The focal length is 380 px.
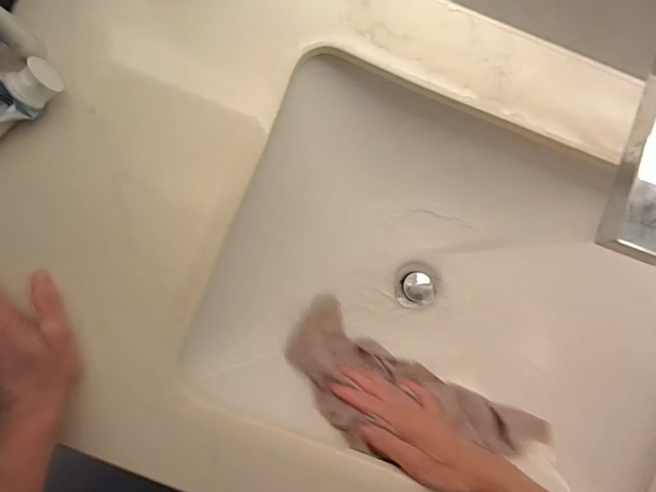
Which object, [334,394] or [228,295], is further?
[334,394]

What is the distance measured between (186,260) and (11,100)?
0.635 ft

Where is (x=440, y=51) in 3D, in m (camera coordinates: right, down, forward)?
(0.101, -0.177, 0.357)

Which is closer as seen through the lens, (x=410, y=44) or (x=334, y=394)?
(x=410, y=44)

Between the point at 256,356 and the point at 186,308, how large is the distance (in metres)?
0.094

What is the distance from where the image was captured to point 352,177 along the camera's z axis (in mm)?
450

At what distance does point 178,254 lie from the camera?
33.1 centimetres

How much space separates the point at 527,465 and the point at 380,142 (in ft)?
1.300

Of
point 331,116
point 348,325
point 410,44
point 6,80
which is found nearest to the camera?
point 6,80

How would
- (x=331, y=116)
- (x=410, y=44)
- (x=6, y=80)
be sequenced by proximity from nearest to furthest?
(x=6, y=80) → (x=410, y=44) → (x=331, y=116)

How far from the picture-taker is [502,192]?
0.480 meters

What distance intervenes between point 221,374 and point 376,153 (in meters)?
0.297

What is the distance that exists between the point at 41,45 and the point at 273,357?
35.7 centimetres

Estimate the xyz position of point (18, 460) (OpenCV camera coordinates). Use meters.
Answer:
(-0.223, 0.155, 0.254)

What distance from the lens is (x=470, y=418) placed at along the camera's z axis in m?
0.427

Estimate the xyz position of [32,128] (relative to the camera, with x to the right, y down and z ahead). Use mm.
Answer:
(-259, -103, 310)

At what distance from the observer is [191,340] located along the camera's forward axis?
13.46 inches

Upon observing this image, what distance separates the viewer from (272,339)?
398 mm

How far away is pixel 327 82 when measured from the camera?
38.3 centimetres

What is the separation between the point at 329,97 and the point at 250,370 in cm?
29.1

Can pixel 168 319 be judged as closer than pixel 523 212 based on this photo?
Yes

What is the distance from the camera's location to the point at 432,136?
0.459 meters

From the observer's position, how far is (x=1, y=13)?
259 millimetres
